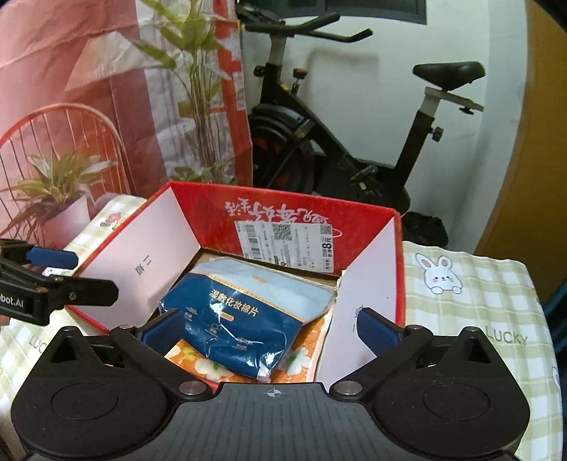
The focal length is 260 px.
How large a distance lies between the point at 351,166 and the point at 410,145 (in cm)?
24.7

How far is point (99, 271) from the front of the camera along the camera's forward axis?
0.250 metres

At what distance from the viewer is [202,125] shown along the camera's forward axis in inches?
30.58

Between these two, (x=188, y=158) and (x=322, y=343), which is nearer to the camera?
(x=322, y=343)

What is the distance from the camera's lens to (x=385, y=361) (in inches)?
2.64

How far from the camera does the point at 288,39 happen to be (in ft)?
3.166

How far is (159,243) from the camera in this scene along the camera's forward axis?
337 millimetres

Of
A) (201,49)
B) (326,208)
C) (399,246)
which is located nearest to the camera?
(399,246)

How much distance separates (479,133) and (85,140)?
134.4 centimetres

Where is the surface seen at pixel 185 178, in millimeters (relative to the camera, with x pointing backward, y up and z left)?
(-809, 226, 281)

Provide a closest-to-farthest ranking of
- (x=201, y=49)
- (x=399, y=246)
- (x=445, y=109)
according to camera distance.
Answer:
(x=399, y=246)
(x=201, y=49)
(x=445, y=109)

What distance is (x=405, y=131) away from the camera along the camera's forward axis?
0.966 m

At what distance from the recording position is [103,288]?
16.6cm

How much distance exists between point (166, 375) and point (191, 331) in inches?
7.99

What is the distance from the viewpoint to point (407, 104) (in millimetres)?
890

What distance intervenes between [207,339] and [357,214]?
0.210 metres

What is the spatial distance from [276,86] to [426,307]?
932 millimetres

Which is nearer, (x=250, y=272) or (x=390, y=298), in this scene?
(x=390, y=298)

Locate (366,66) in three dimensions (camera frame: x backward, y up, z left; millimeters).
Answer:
(-882, 778, -408)

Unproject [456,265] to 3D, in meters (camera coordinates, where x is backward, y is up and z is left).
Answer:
(-0.373, -0.030, -0.317)

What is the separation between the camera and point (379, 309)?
20.7cm

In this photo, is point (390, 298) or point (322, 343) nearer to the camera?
point (390, 298)

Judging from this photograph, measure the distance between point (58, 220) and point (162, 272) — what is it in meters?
0.405
